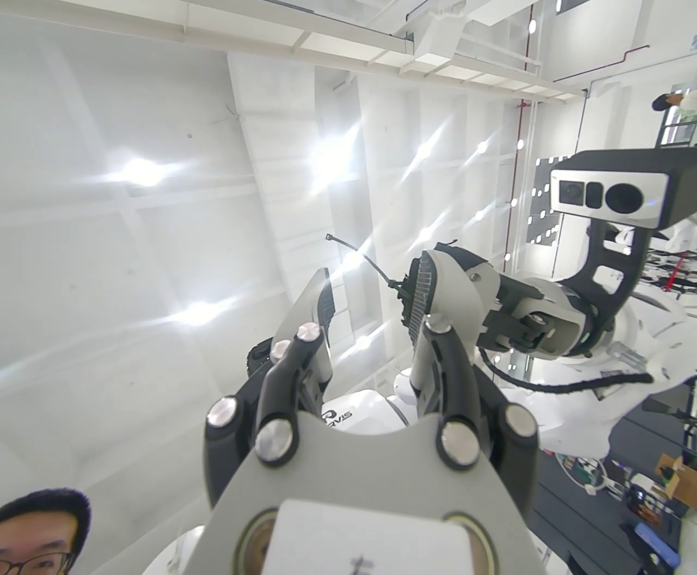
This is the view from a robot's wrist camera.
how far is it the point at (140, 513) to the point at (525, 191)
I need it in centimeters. 771.5 cm.
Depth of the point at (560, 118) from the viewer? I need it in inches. 182.4 in.
